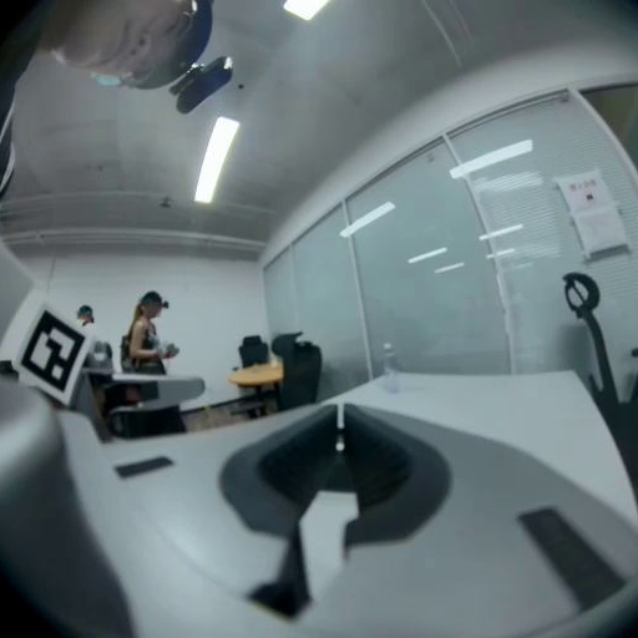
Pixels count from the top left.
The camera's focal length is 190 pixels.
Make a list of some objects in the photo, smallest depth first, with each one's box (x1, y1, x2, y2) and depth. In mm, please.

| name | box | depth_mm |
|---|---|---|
| clear plastic bottle | [383, 343, 400, 394] | 827 |
| ceiling light | [340, 202, 395, 238] | 1408 |
| wooden table | [228, 363, 284, 388] | 1667 |
| black office chair | [239, 335, 269, 368] | 3020 |

